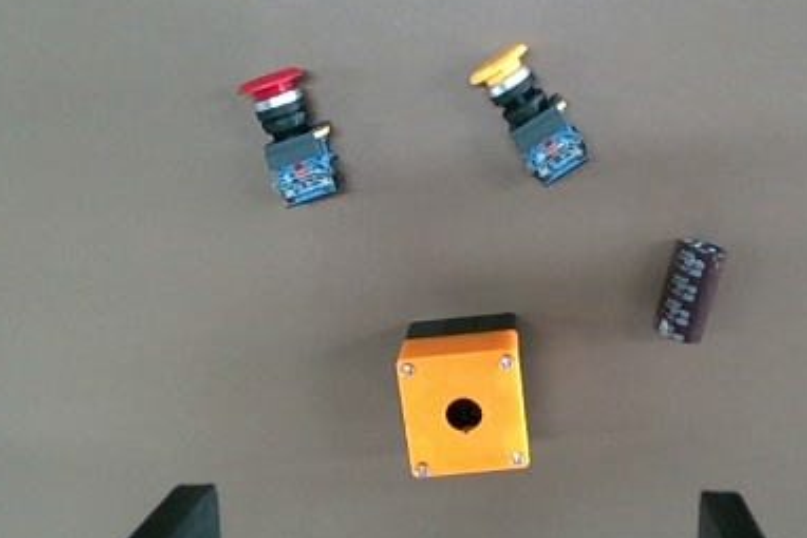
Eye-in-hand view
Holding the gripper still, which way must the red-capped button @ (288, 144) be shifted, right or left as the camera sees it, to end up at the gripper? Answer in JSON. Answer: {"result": "right"}
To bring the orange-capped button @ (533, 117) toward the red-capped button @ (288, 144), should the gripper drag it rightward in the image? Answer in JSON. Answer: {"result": "no"}
